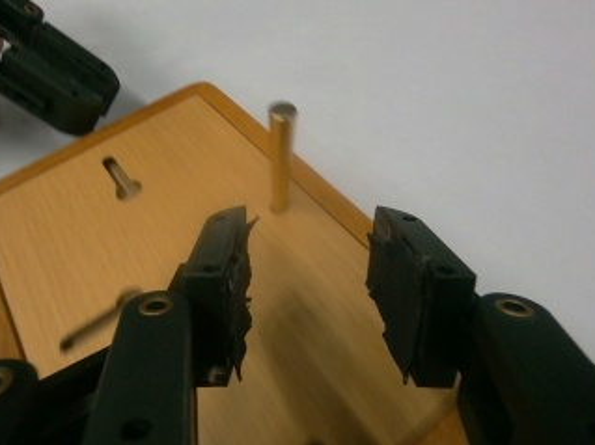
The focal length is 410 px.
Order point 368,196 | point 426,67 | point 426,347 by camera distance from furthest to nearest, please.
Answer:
point 426,67 > point 368,196 > point 426,347

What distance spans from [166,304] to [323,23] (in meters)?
0.237

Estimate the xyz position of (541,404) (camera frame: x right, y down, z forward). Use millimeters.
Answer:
(29, 22, 51)

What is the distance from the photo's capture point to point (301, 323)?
12.1 cm

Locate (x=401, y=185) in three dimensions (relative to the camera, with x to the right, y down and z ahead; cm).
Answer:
(4.4, -1.6, 17.4)

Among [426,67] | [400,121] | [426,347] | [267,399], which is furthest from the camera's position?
[426,67]

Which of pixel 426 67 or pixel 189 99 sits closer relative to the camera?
pixel 189 99

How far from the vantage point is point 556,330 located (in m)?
0.065

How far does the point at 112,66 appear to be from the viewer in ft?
0.784

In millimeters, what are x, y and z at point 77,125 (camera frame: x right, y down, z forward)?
(-95, -42, 167)

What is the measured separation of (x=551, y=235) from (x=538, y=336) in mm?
111

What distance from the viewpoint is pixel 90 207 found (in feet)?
0.482

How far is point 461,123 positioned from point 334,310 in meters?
0.122

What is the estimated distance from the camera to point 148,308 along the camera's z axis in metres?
0.067

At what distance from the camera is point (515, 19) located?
0.247 m

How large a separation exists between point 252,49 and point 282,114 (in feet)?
0.498

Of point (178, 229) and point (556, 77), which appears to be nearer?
point (178, 229)

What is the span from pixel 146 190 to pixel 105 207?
0.053ft

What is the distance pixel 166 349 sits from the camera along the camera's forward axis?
5.7 cm

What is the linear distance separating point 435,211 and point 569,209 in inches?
1.99

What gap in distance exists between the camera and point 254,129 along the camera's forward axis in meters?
0.167

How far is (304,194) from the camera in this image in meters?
0.147

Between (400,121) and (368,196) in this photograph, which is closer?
(368,196)
